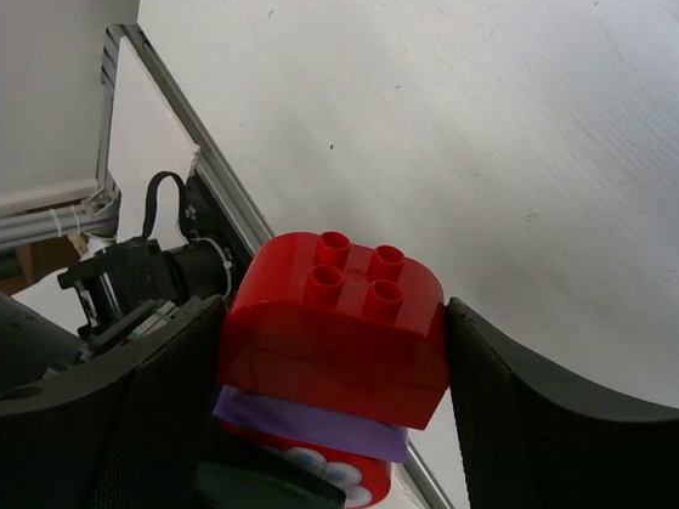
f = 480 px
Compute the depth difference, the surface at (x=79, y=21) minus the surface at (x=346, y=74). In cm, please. 23.8 cm
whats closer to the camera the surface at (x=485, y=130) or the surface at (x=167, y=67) The surface at (x=485, y=130)
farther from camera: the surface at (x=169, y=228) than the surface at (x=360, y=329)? Yes
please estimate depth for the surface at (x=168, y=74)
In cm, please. 51.8 cm
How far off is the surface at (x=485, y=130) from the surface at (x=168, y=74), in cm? 39.4 cm
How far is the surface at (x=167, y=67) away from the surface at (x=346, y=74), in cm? 27.8 cm
